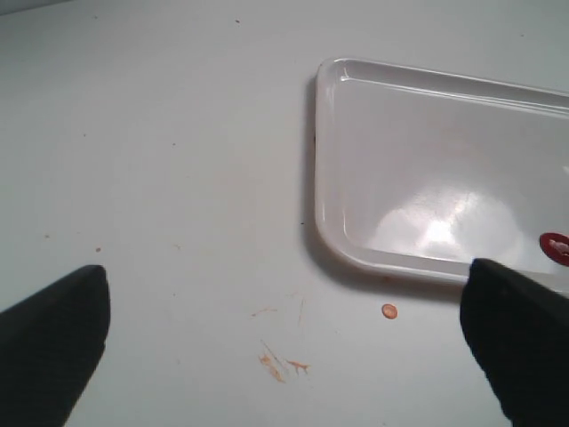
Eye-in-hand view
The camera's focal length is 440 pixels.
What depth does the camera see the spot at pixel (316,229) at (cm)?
25.7
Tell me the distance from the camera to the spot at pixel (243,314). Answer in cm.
21.8
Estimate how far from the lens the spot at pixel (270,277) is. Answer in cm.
23.3
